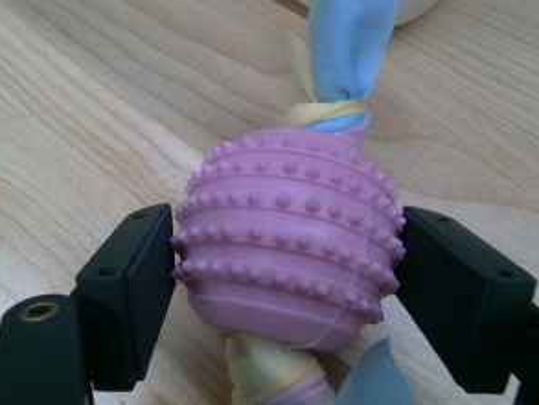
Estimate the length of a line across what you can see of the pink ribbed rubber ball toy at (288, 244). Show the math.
Real size ≈ 4.0 cm
Opposite edges: (272, 337), (308, 130)
Apparent size = √((308 - 272)² + (337 - 130)²) = 210 px
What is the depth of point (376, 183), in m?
0.078
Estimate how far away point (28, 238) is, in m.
0.135
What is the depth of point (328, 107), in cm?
9.1
